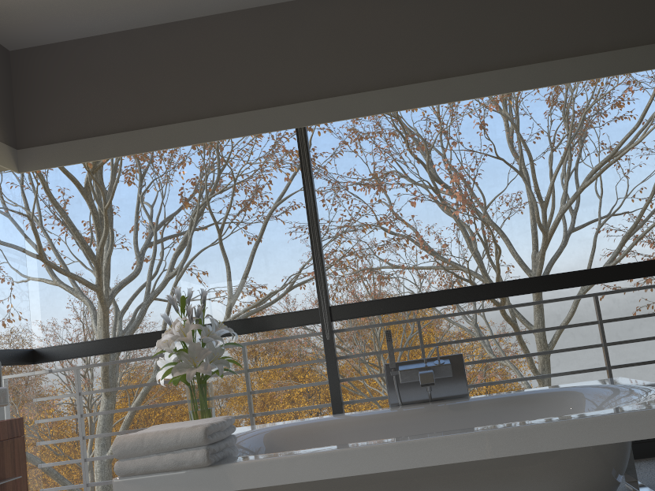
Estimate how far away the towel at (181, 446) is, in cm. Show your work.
Opposite edges: (112, 455), (236, 438)
Real span ~ 41.5 cm
Apparent span = sqrt((236 - 112)**2 + (455 - 438)**2) = 125 px
Focal length ~ 700 px
Depth = focal length * real span / apparent span = 700 * 41.5 / 125 = 232.4 cm
